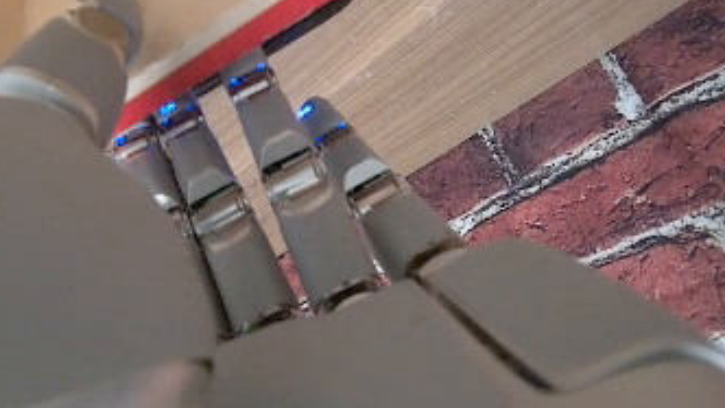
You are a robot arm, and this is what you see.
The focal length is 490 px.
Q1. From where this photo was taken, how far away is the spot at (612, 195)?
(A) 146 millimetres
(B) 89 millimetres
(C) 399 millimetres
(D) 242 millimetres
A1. C

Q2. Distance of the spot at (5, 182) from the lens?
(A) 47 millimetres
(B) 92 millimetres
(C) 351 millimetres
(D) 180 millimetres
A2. A

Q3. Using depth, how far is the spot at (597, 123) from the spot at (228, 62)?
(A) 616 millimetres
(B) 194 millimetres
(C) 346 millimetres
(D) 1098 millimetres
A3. C

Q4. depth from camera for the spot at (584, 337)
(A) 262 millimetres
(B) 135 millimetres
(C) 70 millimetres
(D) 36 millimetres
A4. C

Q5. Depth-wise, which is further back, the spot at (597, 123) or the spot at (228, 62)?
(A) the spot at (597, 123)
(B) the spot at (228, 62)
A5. A

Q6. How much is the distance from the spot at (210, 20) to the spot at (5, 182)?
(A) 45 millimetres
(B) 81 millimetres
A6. B

